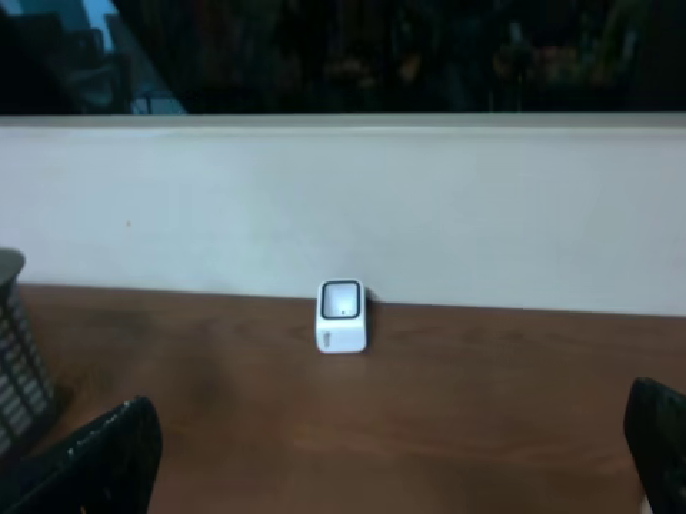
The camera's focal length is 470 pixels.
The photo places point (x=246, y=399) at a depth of 79.4cm.
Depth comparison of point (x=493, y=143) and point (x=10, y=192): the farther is point (x=10, y=192).
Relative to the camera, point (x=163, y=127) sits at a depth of 85.8cm.
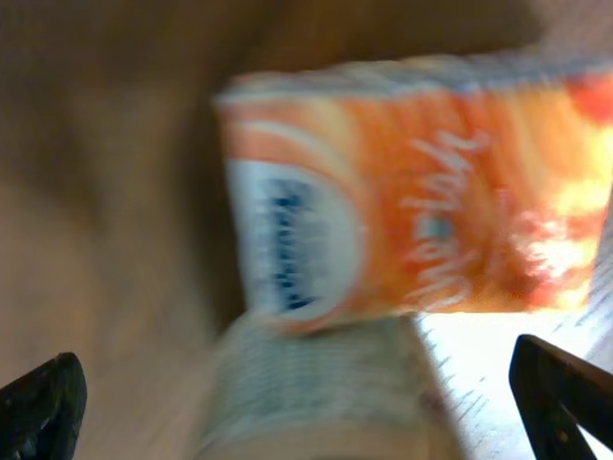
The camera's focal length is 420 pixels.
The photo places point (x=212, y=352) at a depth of 13.3cm.
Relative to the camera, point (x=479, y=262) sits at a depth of 8.8cm.
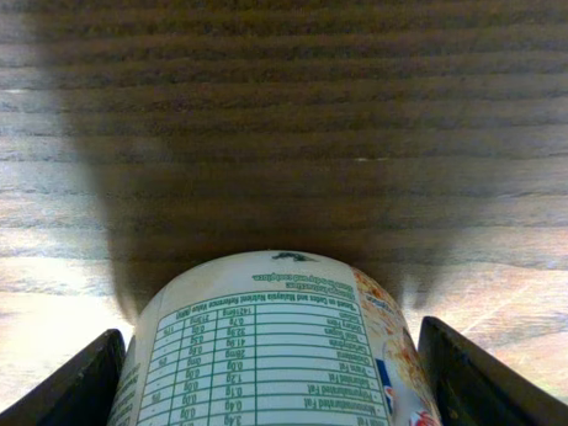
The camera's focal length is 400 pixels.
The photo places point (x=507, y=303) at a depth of 10.2cm.
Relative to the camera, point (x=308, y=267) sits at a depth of 7.8cm.
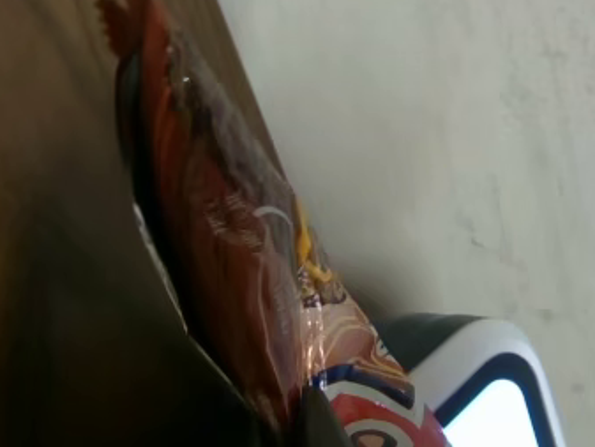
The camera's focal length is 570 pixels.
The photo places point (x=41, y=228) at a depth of 13.8cm.
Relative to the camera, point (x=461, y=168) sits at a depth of 17.9cm.
